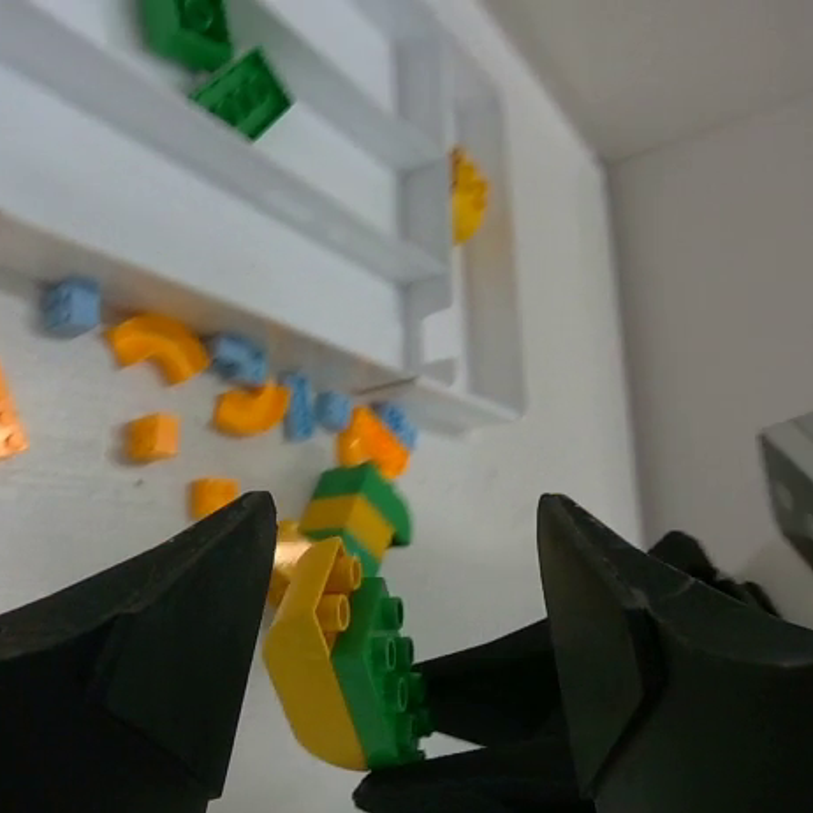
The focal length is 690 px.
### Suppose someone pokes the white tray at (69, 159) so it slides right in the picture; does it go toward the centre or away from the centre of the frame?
toward the centre

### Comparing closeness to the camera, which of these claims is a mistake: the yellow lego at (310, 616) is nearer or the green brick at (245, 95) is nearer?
the green brick is nearer

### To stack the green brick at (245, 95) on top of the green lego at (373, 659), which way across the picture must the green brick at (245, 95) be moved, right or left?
right

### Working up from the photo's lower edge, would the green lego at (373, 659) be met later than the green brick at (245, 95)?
no

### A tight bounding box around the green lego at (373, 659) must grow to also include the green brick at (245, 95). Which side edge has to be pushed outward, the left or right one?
left

